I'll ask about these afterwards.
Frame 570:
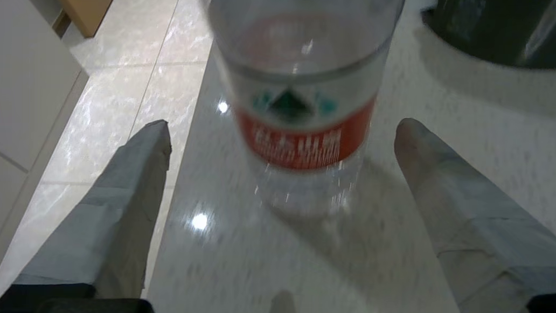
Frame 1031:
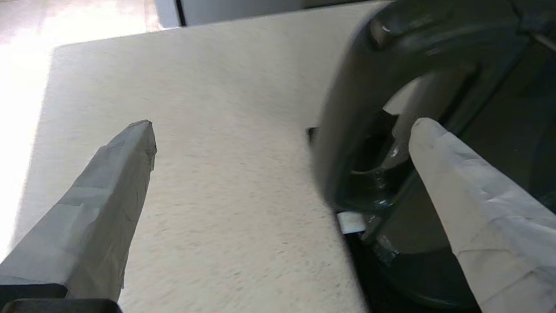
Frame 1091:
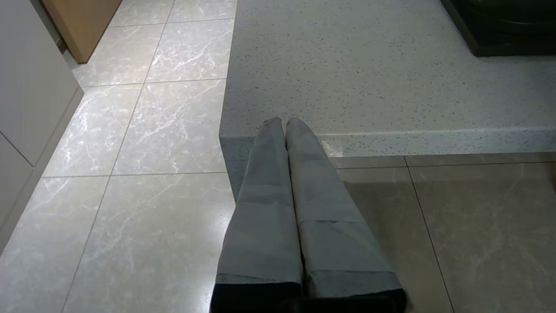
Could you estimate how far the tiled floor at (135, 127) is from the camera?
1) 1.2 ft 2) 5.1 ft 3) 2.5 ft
2)
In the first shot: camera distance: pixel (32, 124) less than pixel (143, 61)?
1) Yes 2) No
1)
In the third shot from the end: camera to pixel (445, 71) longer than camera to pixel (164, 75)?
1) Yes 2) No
2)
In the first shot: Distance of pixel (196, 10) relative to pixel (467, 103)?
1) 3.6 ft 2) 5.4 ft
2)
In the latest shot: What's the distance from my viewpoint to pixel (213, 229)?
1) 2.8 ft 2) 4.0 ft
2)
